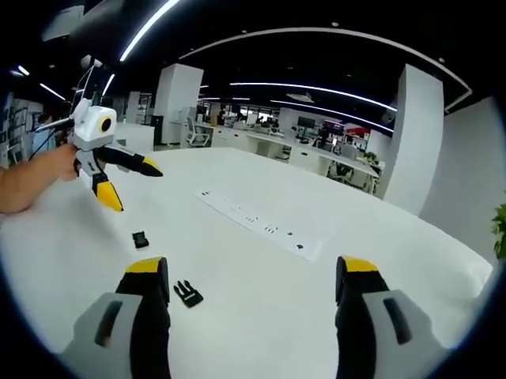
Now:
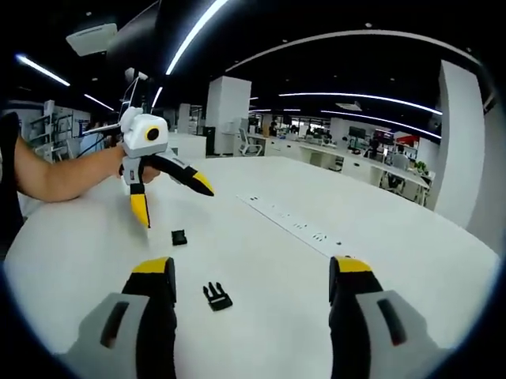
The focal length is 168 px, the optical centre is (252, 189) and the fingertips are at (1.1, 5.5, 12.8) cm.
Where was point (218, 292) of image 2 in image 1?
[188, 290]
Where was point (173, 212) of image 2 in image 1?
[130, 212]
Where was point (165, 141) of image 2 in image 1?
[113, 132]
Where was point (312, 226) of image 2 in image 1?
[264, 218]
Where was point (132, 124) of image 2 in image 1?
[86, 116]
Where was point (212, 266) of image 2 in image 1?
[179, 265]
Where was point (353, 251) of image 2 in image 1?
[305, 241]
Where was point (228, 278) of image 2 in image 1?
[196, 275]
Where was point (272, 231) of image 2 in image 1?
[227, 226]
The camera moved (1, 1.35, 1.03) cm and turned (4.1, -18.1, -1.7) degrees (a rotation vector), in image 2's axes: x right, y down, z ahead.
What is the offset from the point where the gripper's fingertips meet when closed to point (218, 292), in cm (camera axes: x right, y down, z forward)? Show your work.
Match in image 1: (188, 290)
Lens distortion: too large to triangulate
Depth ~ 13.9 cm
Right of the camera ~ -3.3 cm
Down from the camera ~ 10.1 cm
Offset = (right, down, depth) - fingertips = (-3.3, 10.1, 13.9) - (1.1, 5.5, 12.8) = (-4.4, 4.6, 1.1) cm
Is that point where the fingertips would close? no
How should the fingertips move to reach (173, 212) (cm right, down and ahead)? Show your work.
Match in image 1: (130, 212)
Lens distortion: too large to triangulate
Depth ~ 27.7 cm
Right of the camera ~ -14.1 cm
Down from the camera ~ 4.0 cm
Offset = (right, down, depth) - fingertips = (-14.1, 4.0, 27.7) - (1.1, 5.5, 12.8) = (-15.2, -1.5, 14.9) cm
Is that point where the fingertips would close? no
